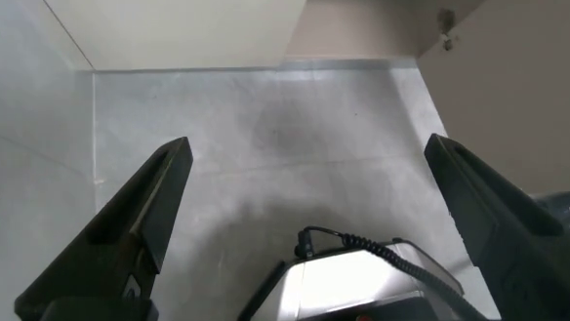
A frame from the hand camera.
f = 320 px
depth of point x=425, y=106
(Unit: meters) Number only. 0.953
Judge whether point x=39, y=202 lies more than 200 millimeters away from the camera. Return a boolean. true
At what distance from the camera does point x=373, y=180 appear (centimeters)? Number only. 85.8
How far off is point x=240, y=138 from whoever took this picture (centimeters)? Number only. 79.3
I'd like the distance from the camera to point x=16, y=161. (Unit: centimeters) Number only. 43.0
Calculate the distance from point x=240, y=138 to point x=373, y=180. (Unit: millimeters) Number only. 371
